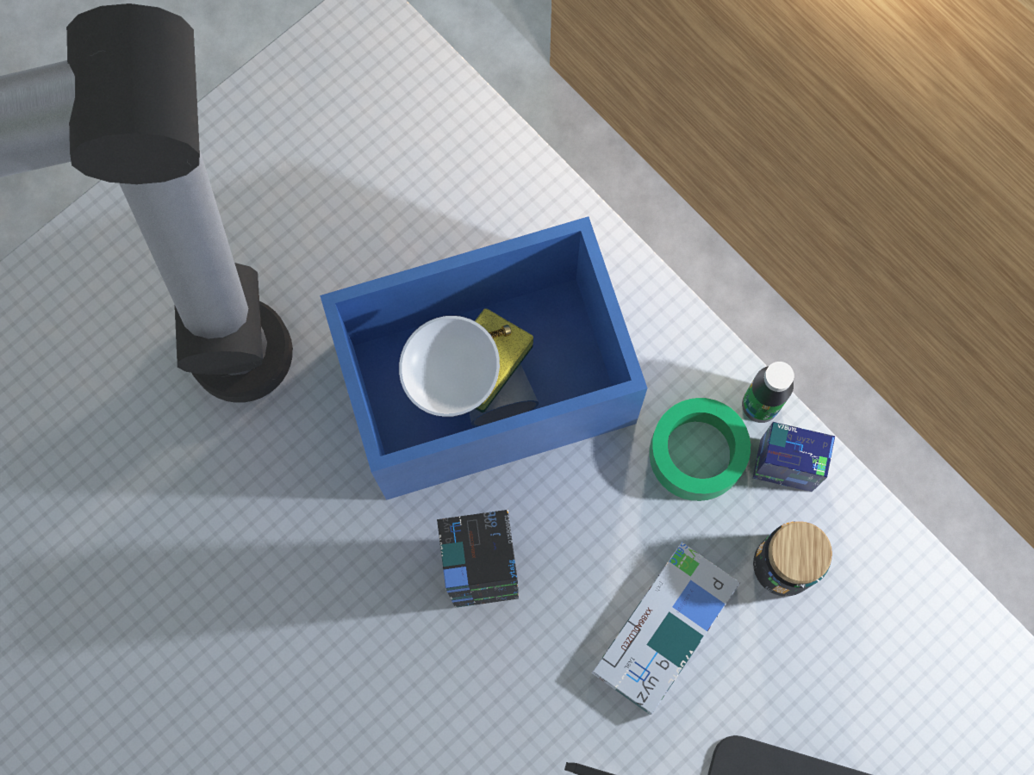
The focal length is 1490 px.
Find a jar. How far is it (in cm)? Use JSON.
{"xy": [793, 558], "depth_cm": 156.9}
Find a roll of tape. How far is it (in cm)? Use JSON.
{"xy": [718, 420], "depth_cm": 168.5}
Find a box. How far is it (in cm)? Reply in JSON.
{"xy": [478, 558], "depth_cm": 148.8}
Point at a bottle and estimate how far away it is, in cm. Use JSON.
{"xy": [769, 392], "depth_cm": 161.1}
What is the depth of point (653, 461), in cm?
167.6
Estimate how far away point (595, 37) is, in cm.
238.3
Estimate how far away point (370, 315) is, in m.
1.656
